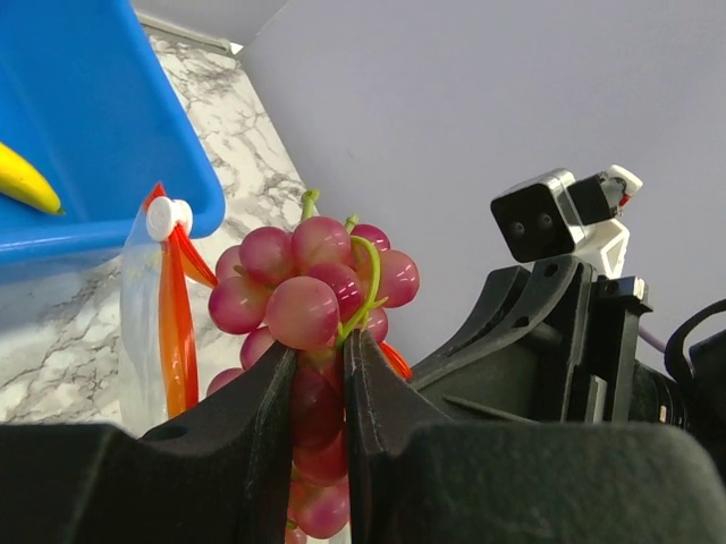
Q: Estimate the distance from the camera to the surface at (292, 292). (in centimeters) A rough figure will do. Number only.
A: 12
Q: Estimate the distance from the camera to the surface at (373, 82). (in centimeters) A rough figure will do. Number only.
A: 75
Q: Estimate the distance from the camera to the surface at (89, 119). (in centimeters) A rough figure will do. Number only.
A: 41
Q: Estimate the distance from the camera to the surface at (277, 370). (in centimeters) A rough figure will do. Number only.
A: 11
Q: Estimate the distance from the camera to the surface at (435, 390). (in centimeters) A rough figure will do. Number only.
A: 19
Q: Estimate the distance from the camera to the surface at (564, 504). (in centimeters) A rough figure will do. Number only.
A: 3
